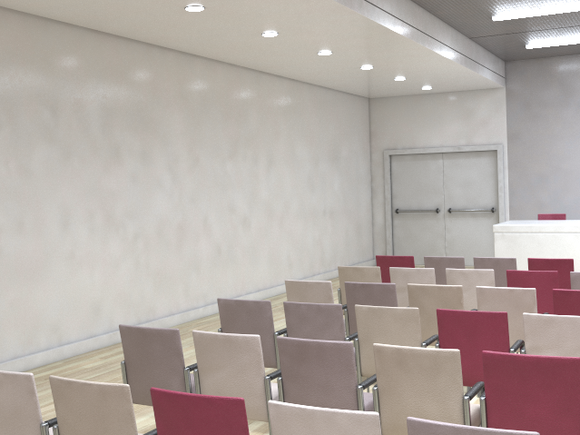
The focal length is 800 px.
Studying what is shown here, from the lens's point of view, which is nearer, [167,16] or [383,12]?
[167,16]

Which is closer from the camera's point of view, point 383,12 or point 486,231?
point 383,12

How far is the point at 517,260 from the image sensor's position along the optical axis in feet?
40.3

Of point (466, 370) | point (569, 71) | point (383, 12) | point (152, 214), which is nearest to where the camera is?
point (466, 370)

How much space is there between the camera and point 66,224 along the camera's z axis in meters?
8.32

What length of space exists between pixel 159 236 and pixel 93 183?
1.42m

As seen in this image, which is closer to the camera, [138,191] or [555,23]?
[138,191]

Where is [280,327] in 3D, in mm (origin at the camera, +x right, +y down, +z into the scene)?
(-116, 1335, 9887)

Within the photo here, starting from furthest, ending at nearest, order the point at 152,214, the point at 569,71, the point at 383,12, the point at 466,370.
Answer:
1. the point at 569,71
2. the point at 152,214
3. the point at 383,12
4. the point at 466,370

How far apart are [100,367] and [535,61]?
11079 millimetres

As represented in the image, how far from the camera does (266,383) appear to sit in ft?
15.0

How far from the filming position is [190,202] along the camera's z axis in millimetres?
10549

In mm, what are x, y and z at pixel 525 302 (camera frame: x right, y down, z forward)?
(1797, 649, 6352)

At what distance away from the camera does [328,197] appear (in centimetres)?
1491

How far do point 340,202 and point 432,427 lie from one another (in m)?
12.7

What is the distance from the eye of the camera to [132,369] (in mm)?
4997

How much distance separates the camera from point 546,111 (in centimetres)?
1556

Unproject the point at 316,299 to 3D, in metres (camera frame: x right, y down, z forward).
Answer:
(0.22, 0.71, 7.08)

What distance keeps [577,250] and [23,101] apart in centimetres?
810

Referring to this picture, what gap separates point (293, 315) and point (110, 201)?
12.8 feet

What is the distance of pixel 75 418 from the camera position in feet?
11.8

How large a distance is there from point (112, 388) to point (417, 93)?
13.8 metres

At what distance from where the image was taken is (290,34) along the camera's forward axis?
9405 mm
